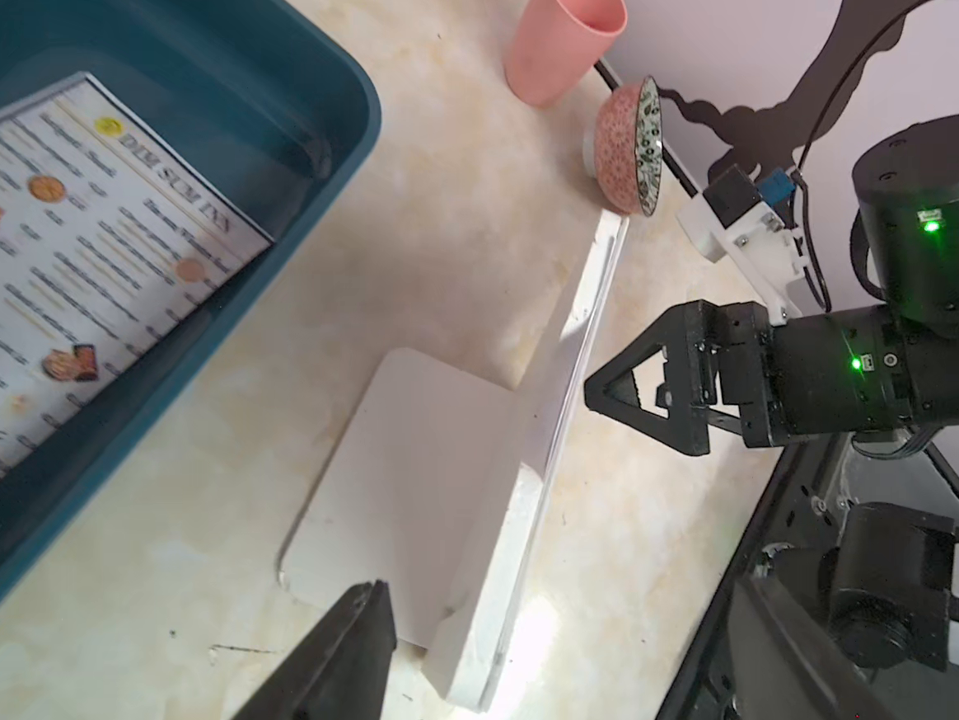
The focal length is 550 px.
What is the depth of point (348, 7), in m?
0.46
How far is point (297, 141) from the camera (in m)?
0.39
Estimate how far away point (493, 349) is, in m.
0.42
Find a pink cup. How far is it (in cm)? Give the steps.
Position in the image: (548, 48)
Endpoints: (523, 14), (600, 55)
Apparent size = √((600 - 523)² + (55 - 14)²) = 87 px
True size ≈ 7.2 cm
Distance = focal length × true size / apparent size = 550 × 7.2 / 87 = 45.5 cm
